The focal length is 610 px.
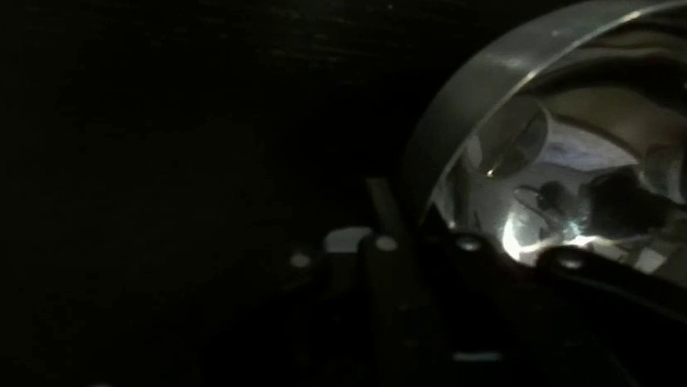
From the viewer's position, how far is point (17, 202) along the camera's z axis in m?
0.178

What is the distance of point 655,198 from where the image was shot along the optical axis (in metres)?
0.204

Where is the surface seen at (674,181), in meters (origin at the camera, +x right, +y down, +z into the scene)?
(0.101, -0.004, 0.201)

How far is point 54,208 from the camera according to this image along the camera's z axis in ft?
0.599

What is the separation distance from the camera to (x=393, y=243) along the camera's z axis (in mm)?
130

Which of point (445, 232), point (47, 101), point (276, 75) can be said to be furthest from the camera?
point (276, 75)

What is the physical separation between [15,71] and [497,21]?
0.157m

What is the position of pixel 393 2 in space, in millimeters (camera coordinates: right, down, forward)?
(16, -62, 198)

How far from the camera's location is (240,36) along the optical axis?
18.4 cm

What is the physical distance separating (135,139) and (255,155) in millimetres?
40

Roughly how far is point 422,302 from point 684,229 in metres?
0.136

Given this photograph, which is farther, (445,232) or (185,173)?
(185,173)

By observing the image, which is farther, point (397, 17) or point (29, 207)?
point (397, 17)

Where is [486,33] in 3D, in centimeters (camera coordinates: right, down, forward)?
(4.9, -5.6, 21.6)

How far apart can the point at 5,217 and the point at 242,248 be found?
0.253 ft

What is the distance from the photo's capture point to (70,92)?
17.1 cm

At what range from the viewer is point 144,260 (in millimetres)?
201

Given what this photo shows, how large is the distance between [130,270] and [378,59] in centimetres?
10.9

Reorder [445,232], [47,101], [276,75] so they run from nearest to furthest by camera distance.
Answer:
[445,232] < [47,101] < [276,75]

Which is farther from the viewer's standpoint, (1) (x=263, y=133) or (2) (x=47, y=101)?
(1) (x=263, y=133)

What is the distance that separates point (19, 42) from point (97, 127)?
1.29 inches

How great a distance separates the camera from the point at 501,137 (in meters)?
0.195

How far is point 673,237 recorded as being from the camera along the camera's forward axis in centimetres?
20.5
